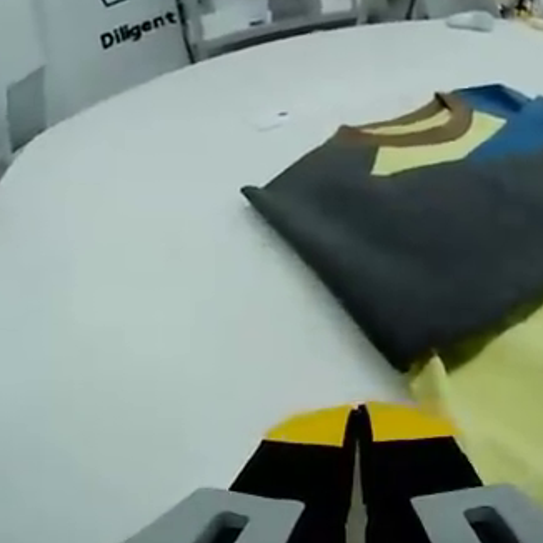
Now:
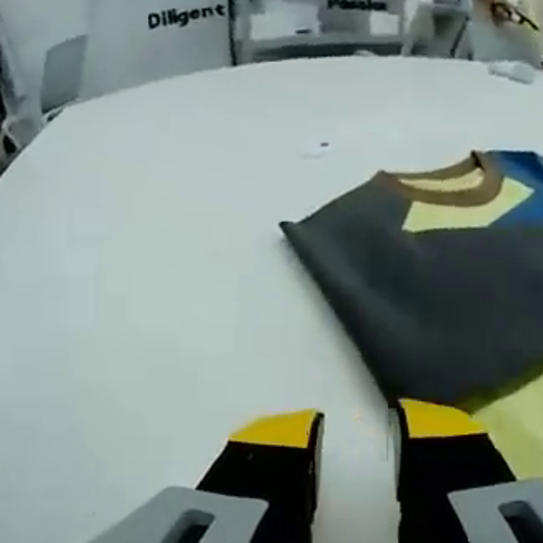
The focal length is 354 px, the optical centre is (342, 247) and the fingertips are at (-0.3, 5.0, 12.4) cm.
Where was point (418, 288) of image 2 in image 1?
[400, 231]
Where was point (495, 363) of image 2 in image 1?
[496, 294]
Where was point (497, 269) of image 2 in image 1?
[481, 199]
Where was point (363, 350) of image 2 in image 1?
[347, 302]
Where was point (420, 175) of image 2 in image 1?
[385, 123]
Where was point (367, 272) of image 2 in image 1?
[343, 225]
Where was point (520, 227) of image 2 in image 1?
[499, 155]
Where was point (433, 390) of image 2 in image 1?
[430, 331]
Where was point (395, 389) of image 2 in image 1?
[385, 337]
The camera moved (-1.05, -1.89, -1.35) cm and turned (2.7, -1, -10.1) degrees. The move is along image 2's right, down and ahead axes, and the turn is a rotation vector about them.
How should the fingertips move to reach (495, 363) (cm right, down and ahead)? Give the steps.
In image 1: (496, 294)
Lens distortion: too large to triangulate
Depth by eye ≈ 16.3 cm
Right of the camera ≈ 7.9 cm
Down from the camera ≈ 6.0 cm
From the fingertips = (right, down, depth) - fingertips = (7.9, 6.0, 16.3) - (-0.3, 5.0, 12.4) = (8.2, 1.0, 3.9) cm
Between the fingers? no
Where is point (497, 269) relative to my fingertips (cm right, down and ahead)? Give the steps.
In image 1: (481, 199)
Lens distortion: too large to triangulate
Depth by eye ≈ 22.1 cm
Right of the camera ≈ 10.4 cm
Down from the camera ≈ 1.4 cm
From the fingertips = (right, down, depth) - fingertips = (10.4, 1.4, 22.1) - (-0.3, 5.0, 12.4) = (10.7, -3.6, 9.7) cm
Between the fingers? no
